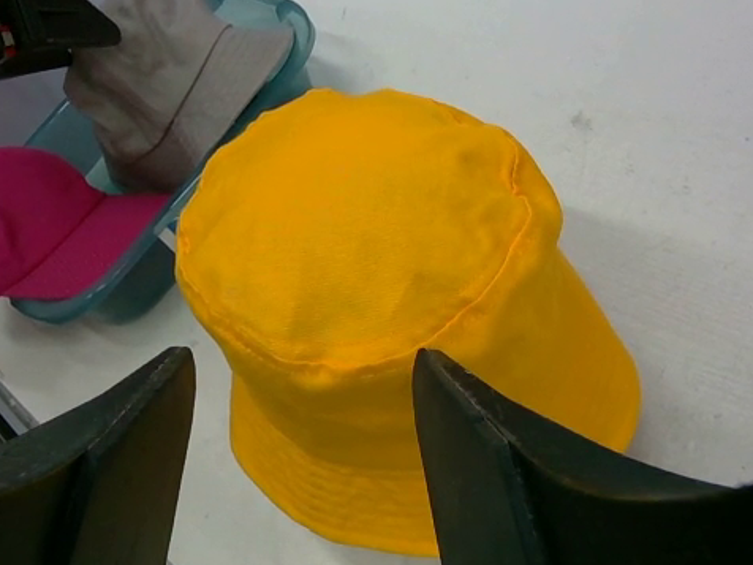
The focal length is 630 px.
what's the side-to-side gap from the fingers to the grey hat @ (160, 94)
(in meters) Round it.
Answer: That's 0.12 meters to the left.
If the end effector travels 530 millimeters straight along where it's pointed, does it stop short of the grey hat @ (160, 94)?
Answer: No.
